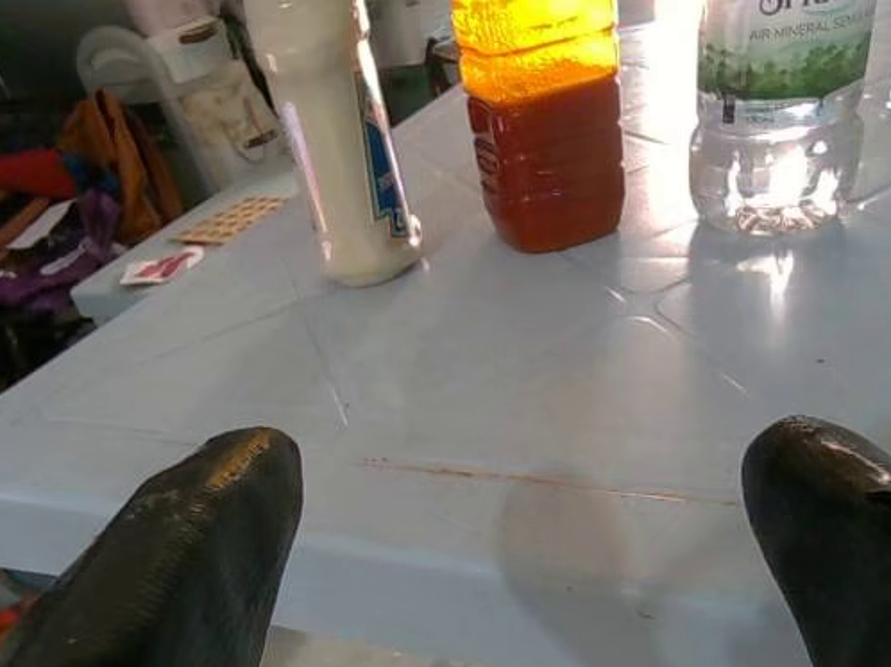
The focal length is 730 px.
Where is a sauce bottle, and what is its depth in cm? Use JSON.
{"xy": [539, 58], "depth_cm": 26.4}
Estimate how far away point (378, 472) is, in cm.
20.3
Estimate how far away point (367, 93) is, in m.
0.271
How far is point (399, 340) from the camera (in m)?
0.265
